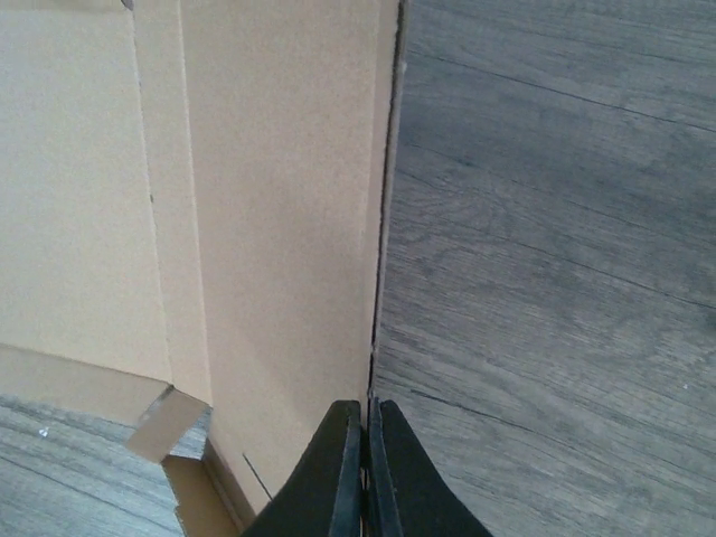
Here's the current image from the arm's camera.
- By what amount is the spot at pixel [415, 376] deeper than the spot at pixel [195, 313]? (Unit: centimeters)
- 3.5 cm.
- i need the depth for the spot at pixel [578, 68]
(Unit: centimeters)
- 31.5 cm.
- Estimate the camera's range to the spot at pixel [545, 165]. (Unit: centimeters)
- 29.9 cm.
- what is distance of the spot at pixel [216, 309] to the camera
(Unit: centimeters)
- 21.8 cm.
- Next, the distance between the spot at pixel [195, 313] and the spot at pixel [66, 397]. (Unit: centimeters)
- 10.8 cm.
